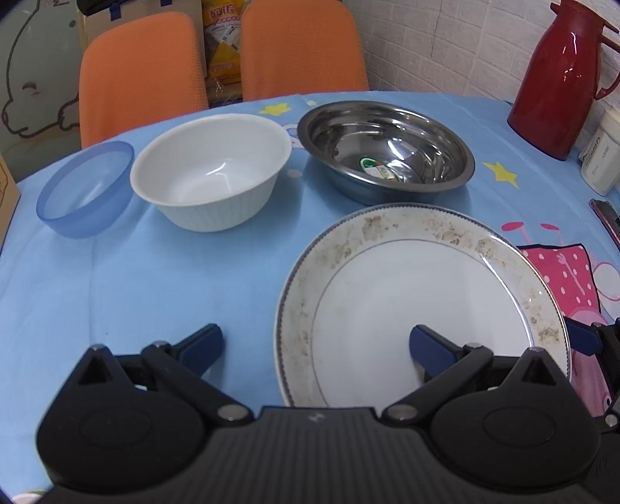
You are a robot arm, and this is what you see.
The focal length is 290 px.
The image puts point (229, 160) at a depth of 22 centimeters.
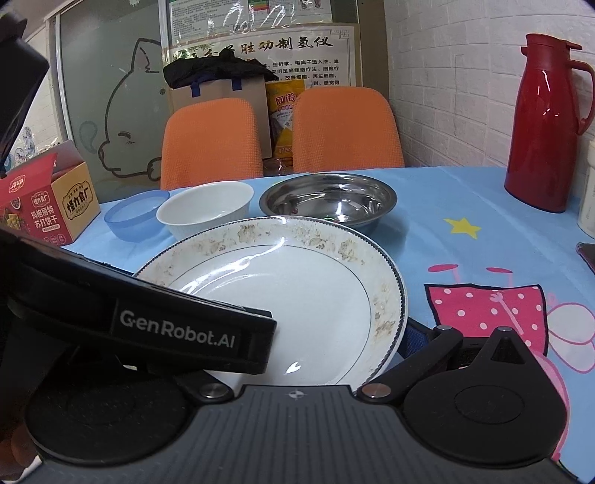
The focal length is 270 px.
The image puts point (178, 216) at a depth of 32 centimeters.
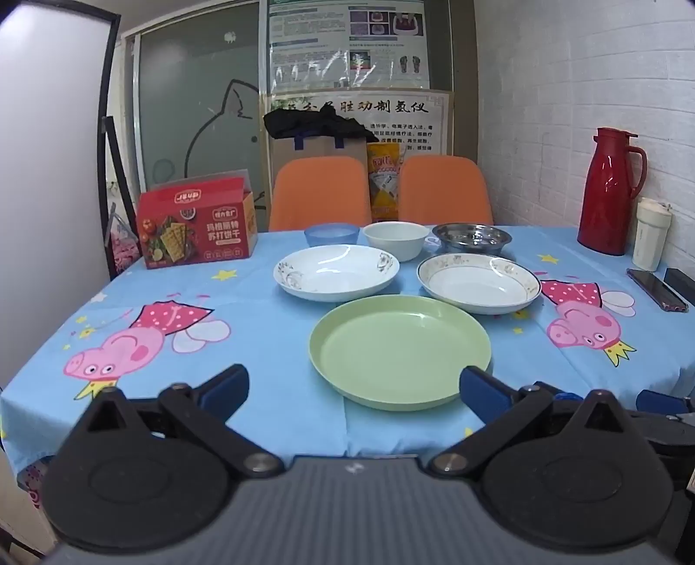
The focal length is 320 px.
The image puts point (630, 228) at a depth of 57 centimeters.
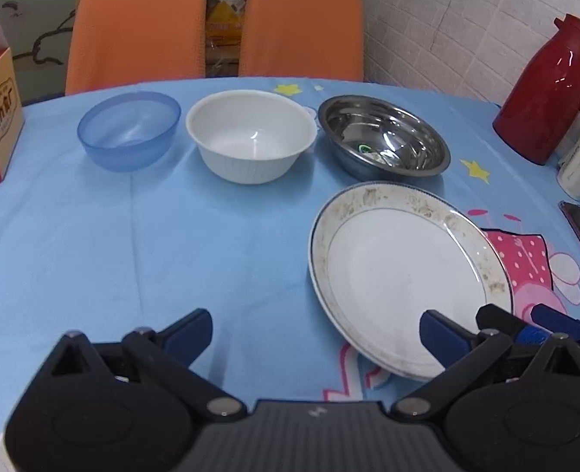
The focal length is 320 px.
The image puts point (256, 121) at a depth of 31 centimeters.
